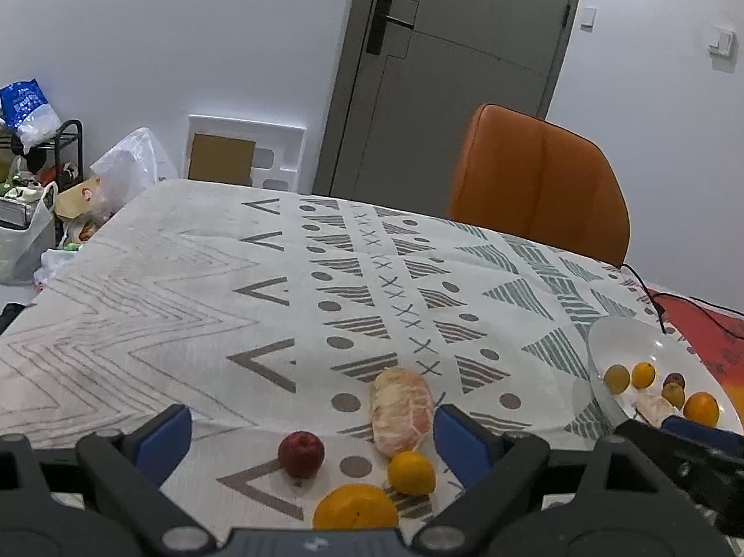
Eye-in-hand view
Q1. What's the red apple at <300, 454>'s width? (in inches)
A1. 1.0 inches

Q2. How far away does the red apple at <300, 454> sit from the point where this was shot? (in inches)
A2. 8.3 inches

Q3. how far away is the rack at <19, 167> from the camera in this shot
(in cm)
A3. 140.2 centimeters

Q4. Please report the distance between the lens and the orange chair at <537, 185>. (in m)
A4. 0.789 meters

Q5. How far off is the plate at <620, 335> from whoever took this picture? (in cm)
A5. 34.5 centimeters

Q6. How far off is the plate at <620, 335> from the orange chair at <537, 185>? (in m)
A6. 0.547 meters

